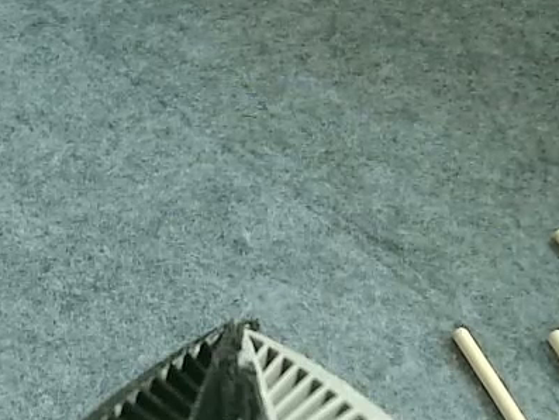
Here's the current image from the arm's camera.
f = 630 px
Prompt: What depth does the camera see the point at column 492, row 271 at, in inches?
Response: 9.7in or so.

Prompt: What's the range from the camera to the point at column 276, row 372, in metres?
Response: Close to 0.117m.

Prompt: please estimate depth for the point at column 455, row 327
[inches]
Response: The point at column 455, row 327 sits about 9.1in away.

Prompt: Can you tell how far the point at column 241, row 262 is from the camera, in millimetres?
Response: Somewhere near 242mm.

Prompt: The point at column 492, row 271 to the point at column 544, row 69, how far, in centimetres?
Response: Roughly 11.3cm in a straight line.

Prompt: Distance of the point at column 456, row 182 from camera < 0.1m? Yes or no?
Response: no

